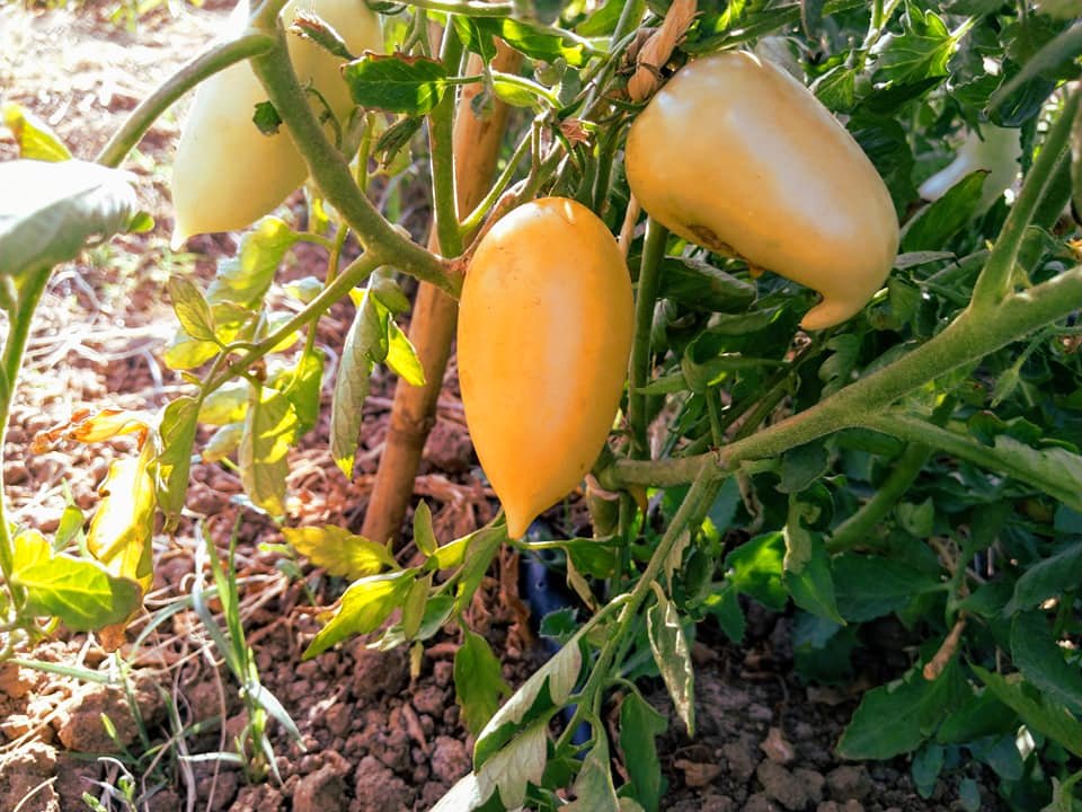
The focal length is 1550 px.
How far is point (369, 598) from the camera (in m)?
0.455
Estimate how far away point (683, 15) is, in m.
0.372
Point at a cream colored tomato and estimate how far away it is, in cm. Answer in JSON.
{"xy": [542, 350], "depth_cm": 38.4}
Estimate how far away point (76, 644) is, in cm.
57.3
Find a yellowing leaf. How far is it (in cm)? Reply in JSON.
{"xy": [126, 520], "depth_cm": 42.9}
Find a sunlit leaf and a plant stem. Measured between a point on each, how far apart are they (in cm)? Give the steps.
Sunlit leaf: at (355, 379), depth: about 43.6 cm
Plant stem: at (644, 588), depth: about 42.3 cm
Difference in the image plane: about 9.8 cm
Depth difference = 43.6 - 42.3 = 1.3 cm
Distance = sqrt(difference in the image plane^2 + depth difference^2) = sqrt(9.8^2 + 1.3^2) = 9.9 cm
